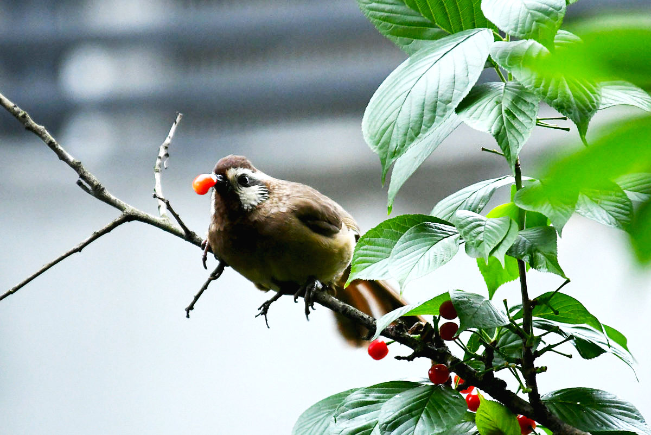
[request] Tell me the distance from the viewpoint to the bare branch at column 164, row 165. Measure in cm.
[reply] 71.3 cm.
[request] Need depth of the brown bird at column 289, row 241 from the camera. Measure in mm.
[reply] 754 mm.
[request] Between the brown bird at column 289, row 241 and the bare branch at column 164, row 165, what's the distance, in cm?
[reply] 11.1 cm.
